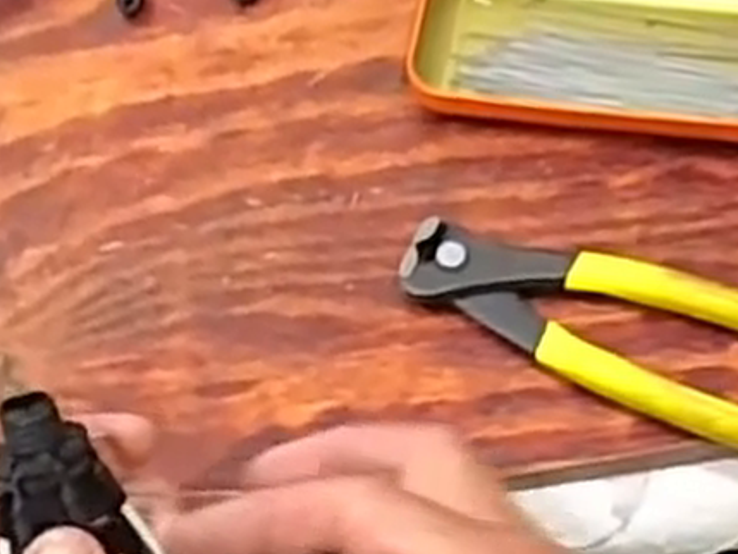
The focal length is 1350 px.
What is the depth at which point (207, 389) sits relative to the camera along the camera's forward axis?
428 millimetres

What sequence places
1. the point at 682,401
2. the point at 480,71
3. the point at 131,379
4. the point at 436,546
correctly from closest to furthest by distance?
the point at 436,546 → the point at 682,401 → the point at 131,379 → the point at 480,71

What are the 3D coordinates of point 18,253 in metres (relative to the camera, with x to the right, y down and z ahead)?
(-0.116, -0.007, 0.465)

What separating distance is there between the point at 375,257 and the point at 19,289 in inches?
4.61

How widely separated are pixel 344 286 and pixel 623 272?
3.56 inches

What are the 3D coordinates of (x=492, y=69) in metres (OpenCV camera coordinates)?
(0.044, -0.074, 0.480)

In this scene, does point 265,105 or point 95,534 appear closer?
point 95,534

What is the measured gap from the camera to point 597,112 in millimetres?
459

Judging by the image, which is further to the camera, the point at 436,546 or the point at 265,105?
the point at 265,105

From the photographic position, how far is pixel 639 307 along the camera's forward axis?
0.419 meters

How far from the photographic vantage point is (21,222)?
18.56 inches

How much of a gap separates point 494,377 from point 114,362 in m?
0.120

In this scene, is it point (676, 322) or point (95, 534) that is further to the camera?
point (676, 322)

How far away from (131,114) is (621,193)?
175mm

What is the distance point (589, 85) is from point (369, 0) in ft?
0.295

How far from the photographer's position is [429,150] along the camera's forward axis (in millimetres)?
465

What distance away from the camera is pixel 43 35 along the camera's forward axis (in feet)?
1.691

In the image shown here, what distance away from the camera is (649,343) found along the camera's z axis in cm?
41.6

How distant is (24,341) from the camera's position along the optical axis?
44.7cm

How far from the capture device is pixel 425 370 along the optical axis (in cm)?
42.2

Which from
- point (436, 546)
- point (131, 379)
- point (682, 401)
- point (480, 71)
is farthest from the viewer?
point (480, 71)

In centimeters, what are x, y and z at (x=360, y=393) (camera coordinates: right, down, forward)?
(-0.2, 3.6, 42.0)

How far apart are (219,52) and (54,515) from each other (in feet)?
0.707
